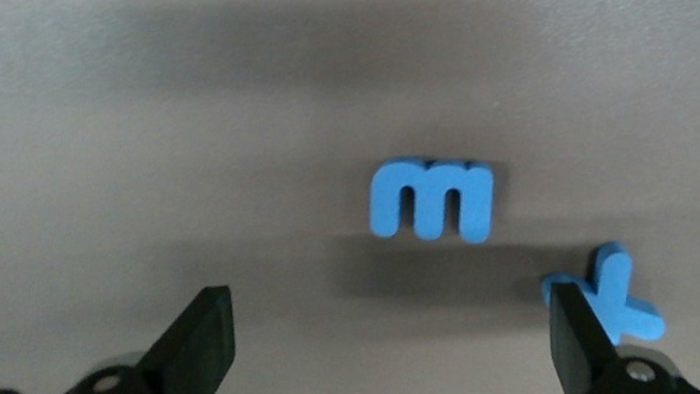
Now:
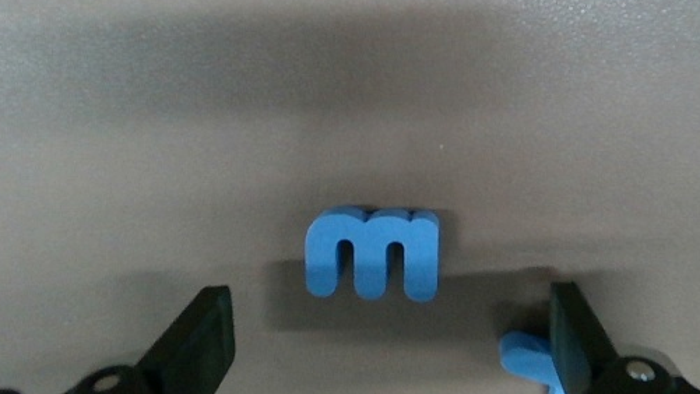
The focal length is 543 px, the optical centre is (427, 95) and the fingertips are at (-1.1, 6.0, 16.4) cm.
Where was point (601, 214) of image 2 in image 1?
[639, 169]
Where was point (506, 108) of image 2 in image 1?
[556, 69]
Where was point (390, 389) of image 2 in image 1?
[439, 332]
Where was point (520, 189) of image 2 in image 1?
[567, 143]
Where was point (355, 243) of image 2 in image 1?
[416, 189]
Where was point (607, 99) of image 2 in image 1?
[648, 63]
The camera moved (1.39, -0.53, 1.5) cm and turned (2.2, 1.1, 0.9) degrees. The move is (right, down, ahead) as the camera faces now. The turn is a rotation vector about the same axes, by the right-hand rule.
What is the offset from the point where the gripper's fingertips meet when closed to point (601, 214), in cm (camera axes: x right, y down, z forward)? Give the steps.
Match in image 1: (639, 169)
Lens distortion: small
Corrected for the turn = (639, 169) rotated by (-2.2, -1.1, -0.9) degrees = (630, 186)
Shift in x = 630 − 601 = 29 px
Pixels from centre = 630 − 427 = 203 px
Depth = (focal length × move right − pixels from centre × move ahead) / shift = (543 × 1.39 − 203 × 1.5) / 29 = (754.77 − 304.5) / 29 = 450.27 / 29 = 15.5 cm
Right of the camera = (x − centre x) × depth / focal length = (601 − 427) × 15.5 / 543 = 5.0 cm
Down from the camera = (y − centre y) × depth / focal length = (214 − 95) × 15.5 / 543 = 3.4 cm
Offset = (right, down, depth) − fingertips = (5.0, 3.4, 15.5) − (-1.1, 6.0, 16.4) = (6.1, -2.6, -0.9) cm
Would closing now pinch that exact spot? no
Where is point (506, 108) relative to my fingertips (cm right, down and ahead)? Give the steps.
Match in image 1: (556, 69)
Lens distortion: small
Corrected for the turn = (556, 69) rotated by (-2.2, -1.1, -0.9) degrees = (545, 88)
Shift in x = 545 − 506 = 39 px
Pixels from centre = 545 − 427 = 118 px
Depth = (focal length × move right − pixels from centre × move ahead) / shift = (543 × 1.39 − 118 × 1.5) / 39 = (754.77 − 177) / 39 = 577.77 / 39 = 14.8 cm
Right of the camera = (x − centre x) × depth / focal length = (506 − 427) × 14.8 / 543 = 2.2 cm
Down from the camera = (y − centre y) × depth / focal length = (108 − 95) × 14.8 / 543 = 0.4 cm
Offset = (right, down, depth) − fingertips = (2.2, 0.4, 14.8) − (-1.1, 6.0, 16.4) = (3.3, -5.6, -1.6) cm
Would closing now pinch that exact spot? no
